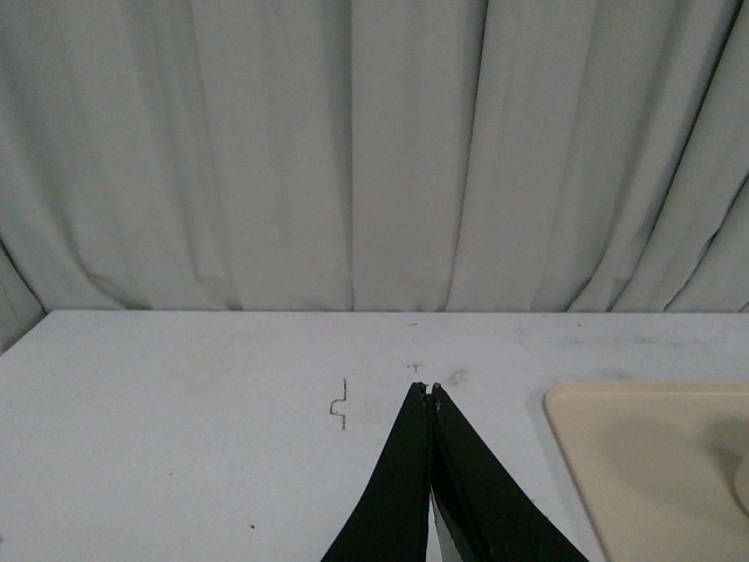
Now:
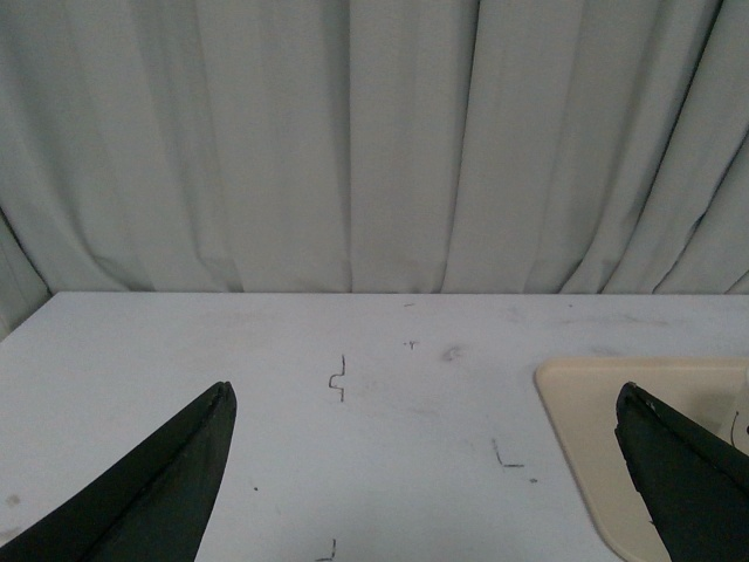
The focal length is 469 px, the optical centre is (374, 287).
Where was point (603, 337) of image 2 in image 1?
[614, 359]
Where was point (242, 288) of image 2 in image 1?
[241, 307]
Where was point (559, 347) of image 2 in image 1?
[569, 369]
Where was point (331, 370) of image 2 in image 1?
[332, 395]
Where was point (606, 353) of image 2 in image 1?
[618, 375]
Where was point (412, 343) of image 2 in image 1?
[416, 366]
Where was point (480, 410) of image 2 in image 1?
[487, 438]
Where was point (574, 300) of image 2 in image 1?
[582, 319]
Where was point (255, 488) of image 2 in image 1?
[252, 526]
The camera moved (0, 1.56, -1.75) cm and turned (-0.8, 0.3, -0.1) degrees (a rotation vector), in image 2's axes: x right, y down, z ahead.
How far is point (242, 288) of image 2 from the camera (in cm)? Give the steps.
Match in image 1: (241, 307)
Lens distortion: small
Corrected for the turn = (241, 307) rotated by (0.8, -0.3, 0.1) degrees = (238, 300)
Disparity in y = 300 - 288 = 12 px
Pixels from centre = 300 - 287 = 13 px
Depth = (focal length * move down - pixels from centre * move ahead) / disparity = (469 * 1.56 - 13 * (-1.75)) / 12 = (731.64 - (-22.75)) / 12 = 754.39 / 12 = 62.9 cm
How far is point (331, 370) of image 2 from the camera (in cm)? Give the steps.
Match in image 1: (332, 395)
Lens distortion: small
Corrected for the turn = (332, 395) rotated by (0.8, -0.3, 0.1) degrees = (329, 388)
Disparity in y = 388 - 370 = 18 px
Pixels from centre = 388 - 287 = 101 px
Depth = (focal length * move down - pixels from centre * move ahead) / disparity = (469 * 1.56 - 101 * (-1.75)) / 18 = (731.64 - (-176.75)) / 18 = 908.39 / 18 = 50.5 cm
